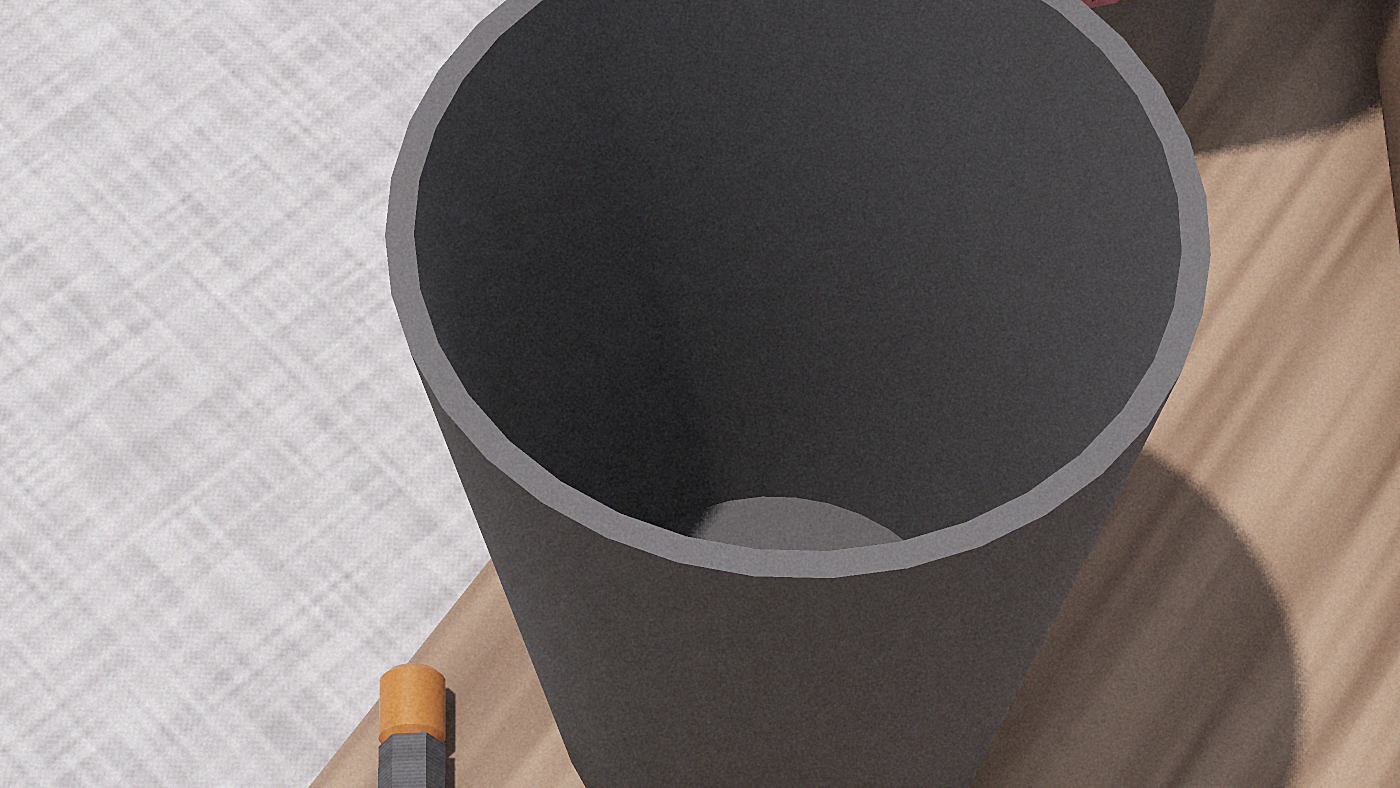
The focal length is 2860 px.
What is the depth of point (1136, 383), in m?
0.305
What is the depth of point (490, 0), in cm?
45.7
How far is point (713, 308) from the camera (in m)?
0.368
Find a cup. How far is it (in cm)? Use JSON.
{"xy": [793, 359], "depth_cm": 37.8}
